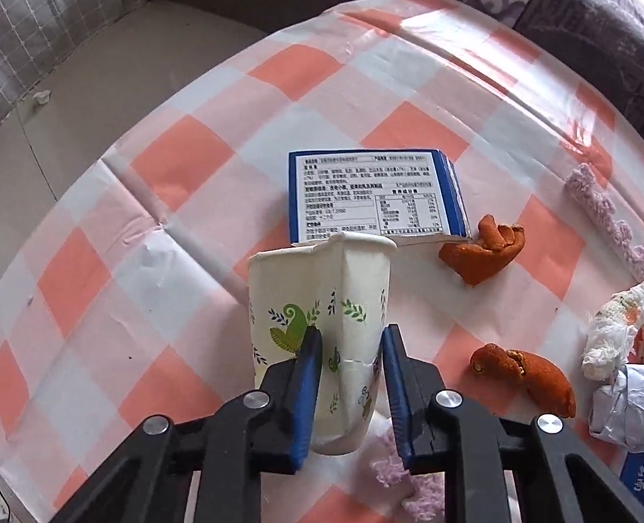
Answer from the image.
Range to point (139, 9)?
[1] 34.3 cm
[2] 161.6 cm
[3] 74.4 cm
=> [3] 74.4 cm
what depth is point (140, 407) at
[1] 15.2 cm
[2] 80.4 cm
[3] 26.5 cm
[4] 46.2 cm
=> [1] 15.2 cm
Which would the camera see as farther away: point (473, 265) or point (563, 176)?
[1] point (563, 176)
[2] point (473, 265)
=> [1] point (563, 176)
Report the point-to-point distance between point (623, 378) and point (442, 324).
[1] 12.6 cm
[2] 5.8 cm
=> [1] 12.6 cm
In this image, is point (589, 293) over 10 cm away from the camera?
[1] No
[2] Yes
=> [2] Yes
From where this photo was taken, how far away is point (442, 324)?
[1] 17.0 cm
[2] 59.2 cm
[3] 31.7 cm
=> [1] 17.0 cm
What's the distance between point (473, 265) and point (589, 293)?
[1] 45.5 cm
[2] 95.1 cm
[3] 10.4 cm
[4] 21.8 cm
=> [3] 10.4 cm
What's the range from the camera to point (623, 378)?
[1] 7.2 cm
[2] 12.8 cm
=> [2] 12.8 cm
